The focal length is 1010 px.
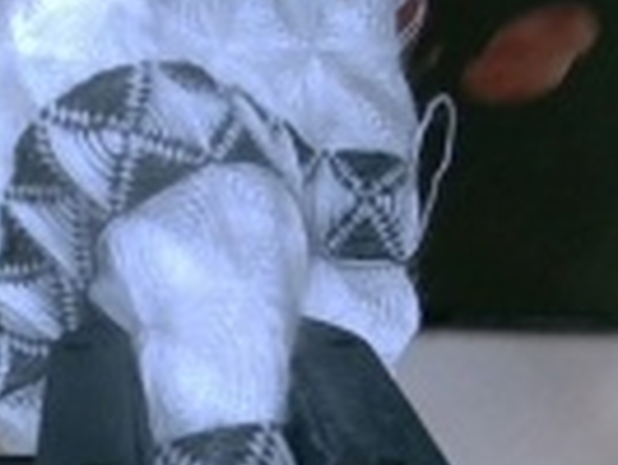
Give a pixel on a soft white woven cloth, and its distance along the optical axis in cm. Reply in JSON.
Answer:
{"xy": [62, 86], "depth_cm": 8.9}

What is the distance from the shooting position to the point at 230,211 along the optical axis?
0.087m

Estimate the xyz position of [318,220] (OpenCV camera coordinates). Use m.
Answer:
(0.000, -0.001, 0.099)

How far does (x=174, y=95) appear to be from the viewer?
0.292 ft

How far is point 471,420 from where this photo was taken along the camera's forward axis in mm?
219

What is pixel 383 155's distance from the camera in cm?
10.2

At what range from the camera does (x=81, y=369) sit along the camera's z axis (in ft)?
0.267

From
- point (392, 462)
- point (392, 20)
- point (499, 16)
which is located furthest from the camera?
point (499, 16)

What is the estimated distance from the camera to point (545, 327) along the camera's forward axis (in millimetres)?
231

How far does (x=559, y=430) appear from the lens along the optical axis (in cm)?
22.2

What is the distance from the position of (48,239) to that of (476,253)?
121 millimetres

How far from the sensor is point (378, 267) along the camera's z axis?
3.97 inches

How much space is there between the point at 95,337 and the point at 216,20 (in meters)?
0.033

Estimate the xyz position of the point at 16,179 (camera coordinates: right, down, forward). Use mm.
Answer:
(-26, -5, 88)

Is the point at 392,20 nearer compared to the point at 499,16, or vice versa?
the point at 392,20

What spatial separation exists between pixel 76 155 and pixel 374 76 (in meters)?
0.031

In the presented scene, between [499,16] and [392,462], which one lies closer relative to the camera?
[392,462]

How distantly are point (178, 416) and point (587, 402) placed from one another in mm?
163
